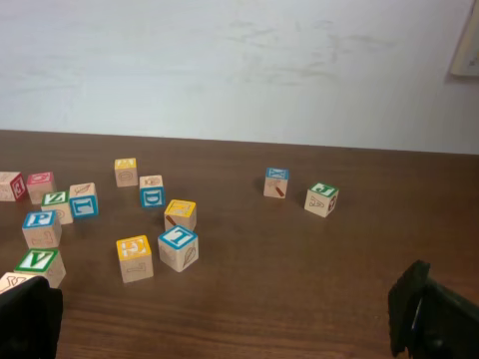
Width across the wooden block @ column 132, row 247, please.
Roughly 3.0 cm.
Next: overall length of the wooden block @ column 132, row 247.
Somewhere around 4.3 cm.
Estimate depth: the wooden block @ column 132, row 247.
Looks like 32.1 cm.
